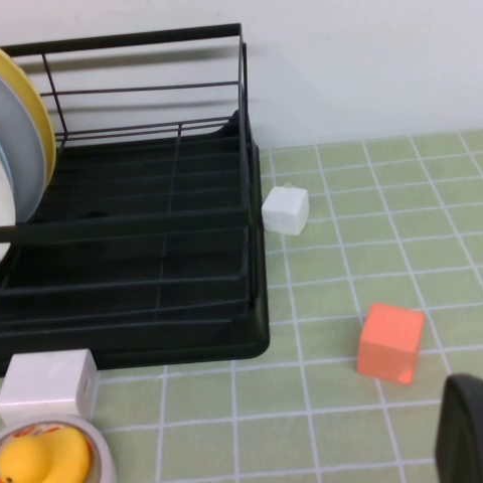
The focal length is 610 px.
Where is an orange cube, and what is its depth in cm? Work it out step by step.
Position in the image: (391, 343)
Edge pixels: (382, 380), (396, 307)
Apparent size = sqrt((396 - 382)^2 + (380 - 307)^2) = 74 px
Real size: about 5.4 cm
Distance = focal length * real size / apparent size = 610 * 5.4 / 74 = 44.5 cm
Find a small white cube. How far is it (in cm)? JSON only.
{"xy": [284, 210], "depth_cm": 56.9}
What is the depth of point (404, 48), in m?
0.661
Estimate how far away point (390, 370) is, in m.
0.438
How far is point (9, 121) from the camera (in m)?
0.486
